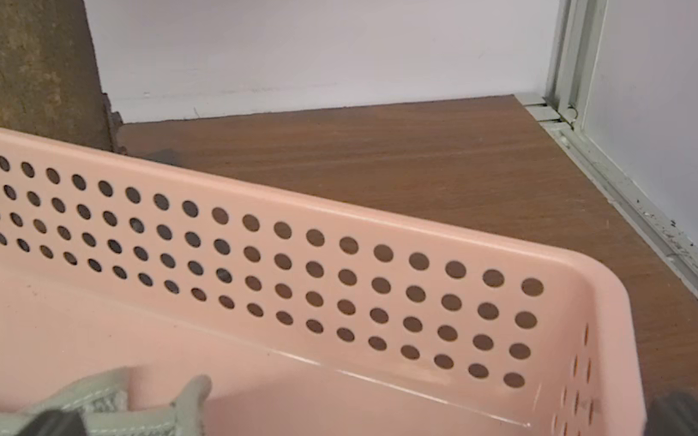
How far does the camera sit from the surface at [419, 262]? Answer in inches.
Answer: 9.3 in
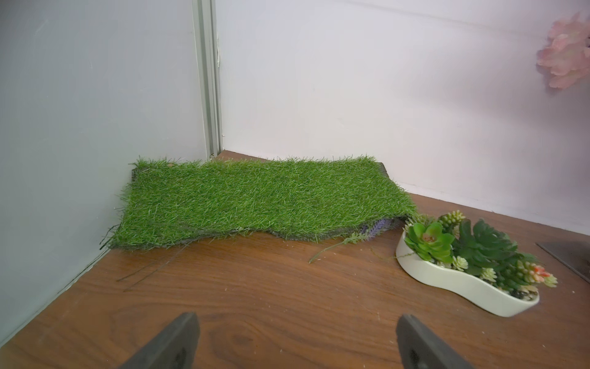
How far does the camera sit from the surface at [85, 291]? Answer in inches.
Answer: 9.0 in
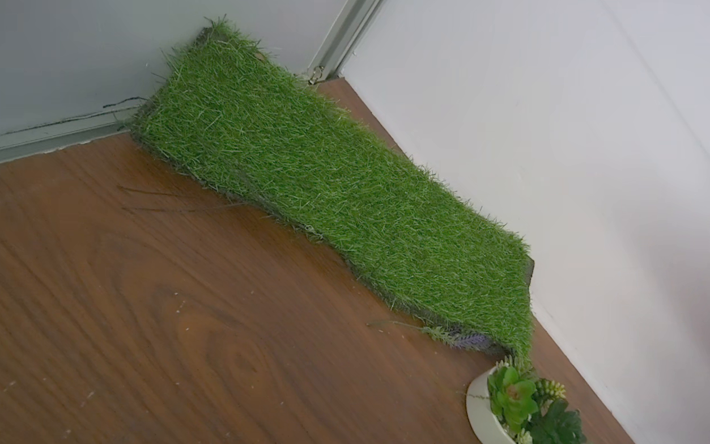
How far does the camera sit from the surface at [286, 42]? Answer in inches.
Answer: 20.0 in
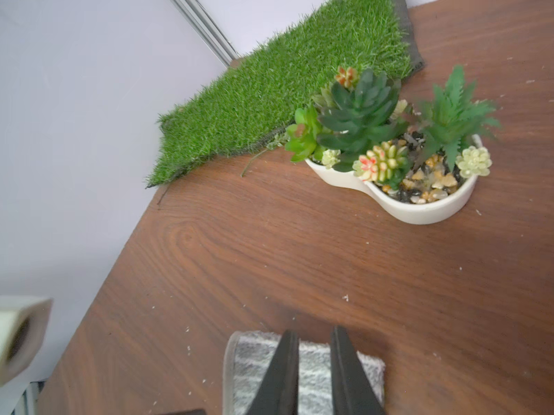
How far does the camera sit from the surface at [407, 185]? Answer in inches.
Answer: 6.3 in
